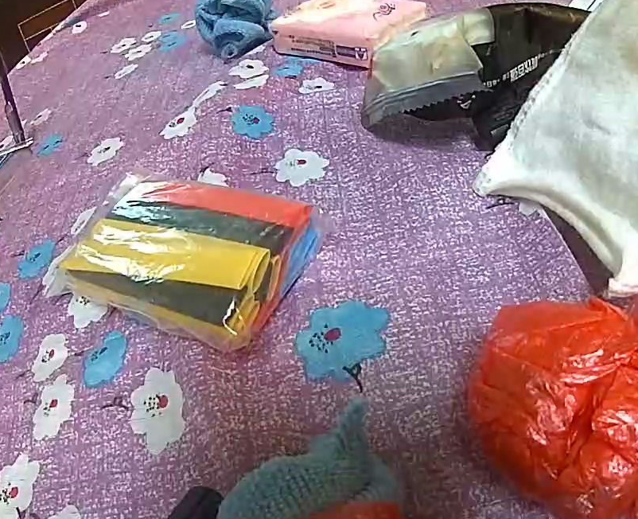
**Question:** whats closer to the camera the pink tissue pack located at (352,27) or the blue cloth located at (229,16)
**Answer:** the pink tissue pack

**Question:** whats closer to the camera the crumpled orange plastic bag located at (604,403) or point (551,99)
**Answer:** the crumpled orange plastic bag located at (604,403)

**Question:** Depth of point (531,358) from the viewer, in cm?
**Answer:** 8.7 centimetres

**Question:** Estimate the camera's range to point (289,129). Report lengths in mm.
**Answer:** 217 millimetres

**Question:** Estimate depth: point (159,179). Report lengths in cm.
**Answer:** 18.8 centimetres

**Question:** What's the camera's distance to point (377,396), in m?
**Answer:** 0.123 metres

